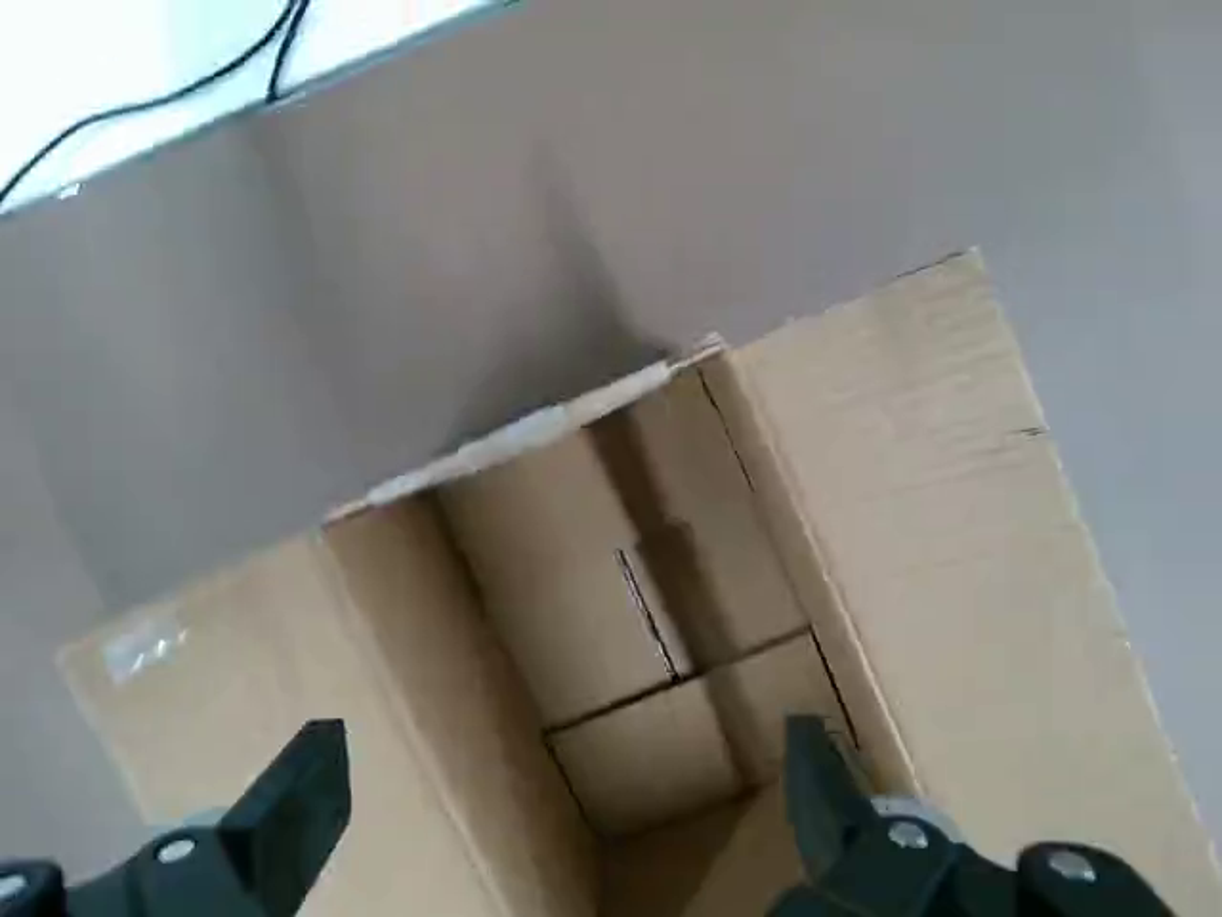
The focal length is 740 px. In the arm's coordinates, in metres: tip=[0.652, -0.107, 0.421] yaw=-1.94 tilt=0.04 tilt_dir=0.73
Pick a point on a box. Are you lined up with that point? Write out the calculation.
Box: at (562, 629)
Where the gripper would land: (621, 479)
Gap right in the image ≈ -0.048 m
Gap up in the image ≈ -0.118 m
Image right, in the arm's axes = (cos(yaw), sin(yaw)) = (cos(-1.94), sin(-1.94)) = (-0.361, -0.933)
Image up, in the arm's axes = (-sin(yaw), cos(yaw)) = (0.933, -0.361)
Move = gap right × image right + gap up × image up = -0.048 × (-0.361, -0.933) + (-0.118) × (0.933, -0.361) = (-0.093, 0.087) m
Target = tip + move = (0.652, -0.107) + (-0.093, 0.087) = (0.559, -0.020) m
Distance to move = √((-0.093)² + 0.087²) = 0.127 m
Lined up (within 0.02 m)? 0.127 ≥ 0.02, so no
